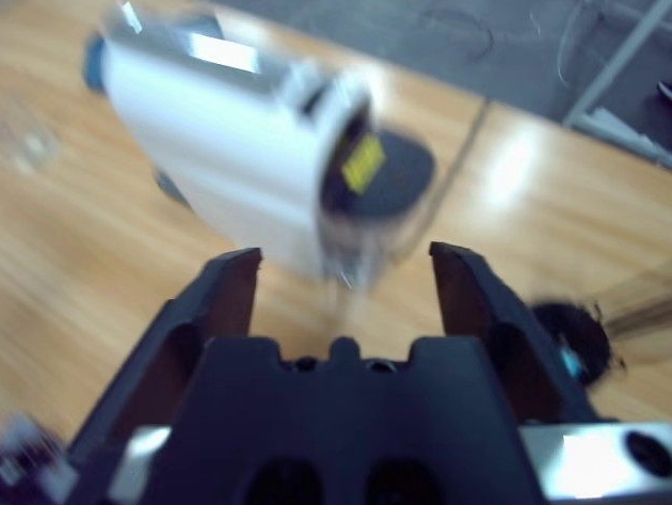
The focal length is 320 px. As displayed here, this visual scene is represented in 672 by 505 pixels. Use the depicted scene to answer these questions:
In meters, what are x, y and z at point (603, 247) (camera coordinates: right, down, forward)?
(0.355, -0.007, 0.409)

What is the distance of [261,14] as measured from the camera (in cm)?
198.9

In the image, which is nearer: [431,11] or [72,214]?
[72,214]

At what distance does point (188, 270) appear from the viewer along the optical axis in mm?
389

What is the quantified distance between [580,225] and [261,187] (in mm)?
428

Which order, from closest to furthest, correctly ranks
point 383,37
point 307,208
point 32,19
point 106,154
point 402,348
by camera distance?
point 307,208 → point 402,348 → point 106,154 → point 32,19 → point 383,37

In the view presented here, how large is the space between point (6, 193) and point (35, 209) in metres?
0.06

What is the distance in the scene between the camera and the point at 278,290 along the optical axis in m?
0.38

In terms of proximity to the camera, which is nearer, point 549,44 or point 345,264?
point 345,264

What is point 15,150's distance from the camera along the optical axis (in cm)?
47.6

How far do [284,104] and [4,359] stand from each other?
16.31 inches

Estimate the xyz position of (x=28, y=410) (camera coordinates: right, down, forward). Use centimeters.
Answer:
(-31.7, 16.2, 31.6)

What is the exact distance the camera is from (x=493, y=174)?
1.512 ft

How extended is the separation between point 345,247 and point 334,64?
17.33 inches

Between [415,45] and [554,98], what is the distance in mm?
805

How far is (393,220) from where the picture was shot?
9.01 inches

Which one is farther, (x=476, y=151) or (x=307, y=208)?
(x=476, y=151)

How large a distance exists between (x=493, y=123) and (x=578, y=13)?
8.024ft

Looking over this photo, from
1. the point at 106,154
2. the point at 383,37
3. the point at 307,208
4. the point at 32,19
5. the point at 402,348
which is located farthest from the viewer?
the point at 383,37

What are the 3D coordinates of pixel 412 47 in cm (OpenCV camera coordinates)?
(43.2, -115.8, 182.6)

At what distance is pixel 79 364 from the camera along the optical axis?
0.34m

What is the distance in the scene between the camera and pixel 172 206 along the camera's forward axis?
432mm

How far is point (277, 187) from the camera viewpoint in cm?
24.0
